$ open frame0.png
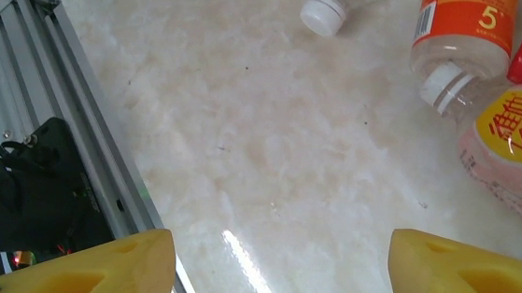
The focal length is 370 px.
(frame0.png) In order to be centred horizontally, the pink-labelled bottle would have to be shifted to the left.
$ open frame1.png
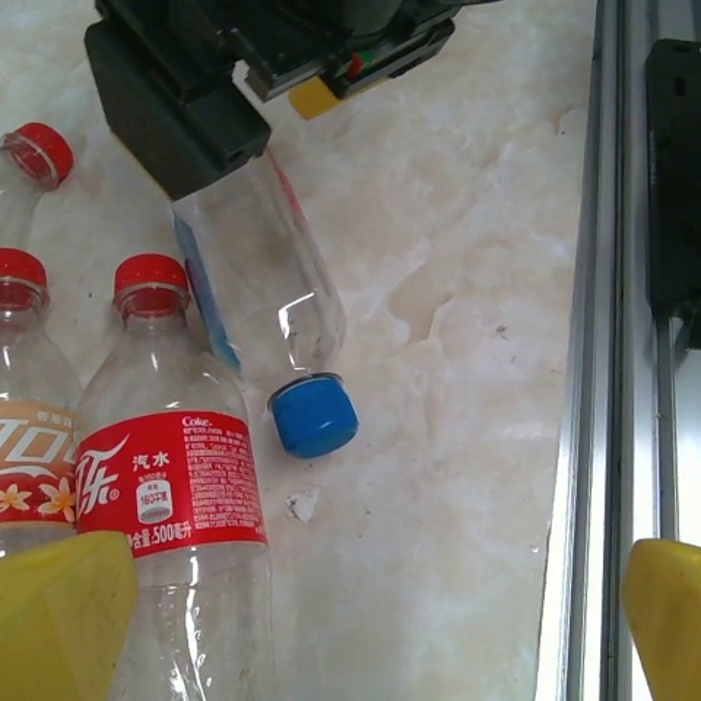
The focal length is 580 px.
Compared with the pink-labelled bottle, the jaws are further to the right in the image.
